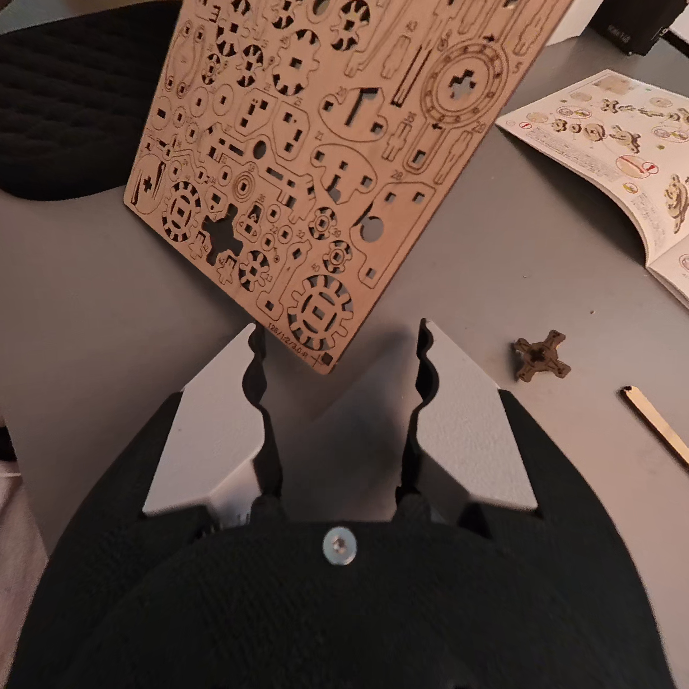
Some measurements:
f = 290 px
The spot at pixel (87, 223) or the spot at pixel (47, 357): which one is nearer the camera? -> the spot at pixel (47, 357)
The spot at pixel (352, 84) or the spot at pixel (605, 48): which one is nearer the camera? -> the spot at pixel (352, 84)
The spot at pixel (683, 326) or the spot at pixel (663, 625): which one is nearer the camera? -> the spot at pixel (663, 625)
